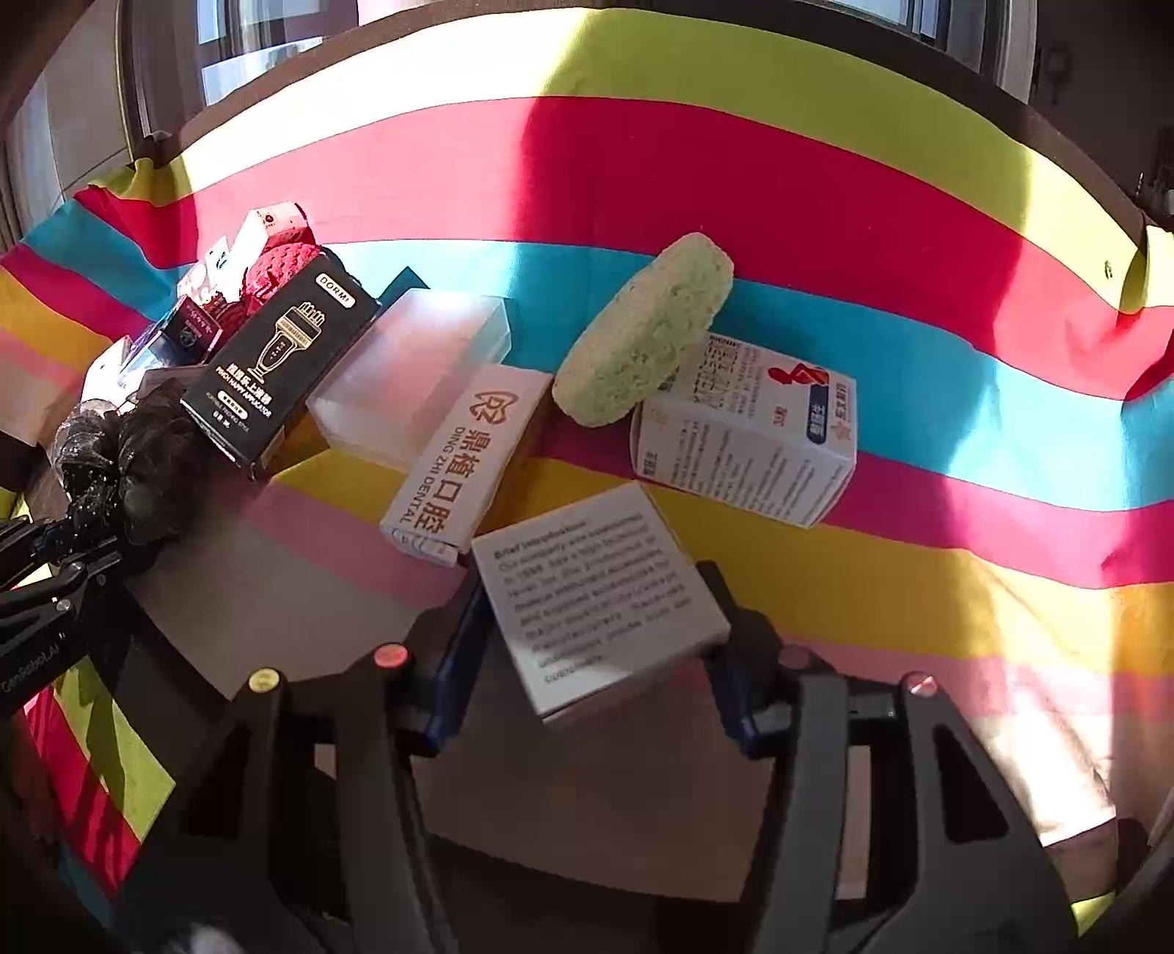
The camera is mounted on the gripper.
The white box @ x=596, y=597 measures 4.3 cm across.
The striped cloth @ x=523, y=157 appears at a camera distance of 19.8 cm.
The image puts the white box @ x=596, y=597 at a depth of 9.1 cm.
